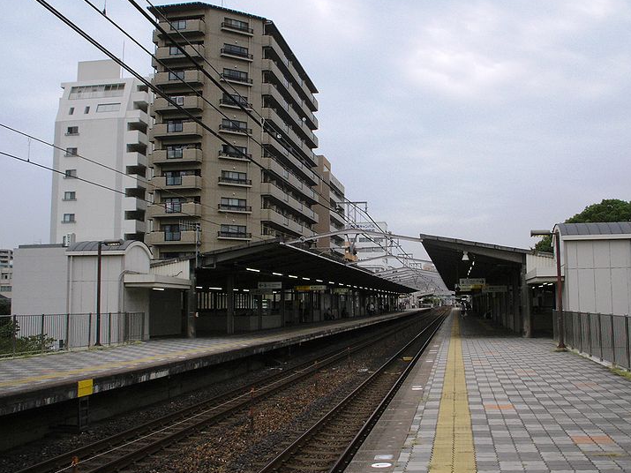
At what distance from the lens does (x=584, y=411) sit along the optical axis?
9312 mm

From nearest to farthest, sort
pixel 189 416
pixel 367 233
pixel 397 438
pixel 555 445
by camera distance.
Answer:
pixel 555 445 < pixel 397 438 < pixel 189 416 < pixel 367 233

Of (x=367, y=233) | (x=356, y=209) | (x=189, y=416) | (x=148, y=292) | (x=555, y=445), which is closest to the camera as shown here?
(x=555, y=445)

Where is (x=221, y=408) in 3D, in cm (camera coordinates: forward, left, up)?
(1299, 199, -362)

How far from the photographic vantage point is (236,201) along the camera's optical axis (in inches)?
2087

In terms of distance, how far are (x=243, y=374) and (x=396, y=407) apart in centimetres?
955

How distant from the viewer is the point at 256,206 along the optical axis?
53.5 metres

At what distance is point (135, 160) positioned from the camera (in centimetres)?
5612

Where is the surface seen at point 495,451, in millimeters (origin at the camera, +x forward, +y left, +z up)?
(7090, -2084, -2488)

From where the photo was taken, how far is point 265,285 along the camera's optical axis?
32.0 meters

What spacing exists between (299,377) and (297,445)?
9120 mm

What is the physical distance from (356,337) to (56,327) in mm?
23915

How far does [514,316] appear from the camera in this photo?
116 ft

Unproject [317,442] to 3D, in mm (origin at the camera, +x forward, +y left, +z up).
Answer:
(9616, -28, -3222)

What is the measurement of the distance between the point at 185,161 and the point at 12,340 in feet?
118

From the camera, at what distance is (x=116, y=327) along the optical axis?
73.8 ft

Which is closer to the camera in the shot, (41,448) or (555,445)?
(555,445)

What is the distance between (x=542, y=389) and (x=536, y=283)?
55.8ft

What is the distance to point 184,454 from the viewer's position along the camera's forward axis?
9.05 m

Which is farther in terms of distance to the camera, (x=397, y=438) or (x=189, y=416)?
(x=189, y=416)

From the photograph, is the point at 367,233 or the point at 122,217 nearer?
the point at 367,233

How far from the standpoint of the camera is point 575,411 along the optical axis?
9368 mm

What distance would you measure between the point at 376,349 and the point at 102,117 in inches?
1547
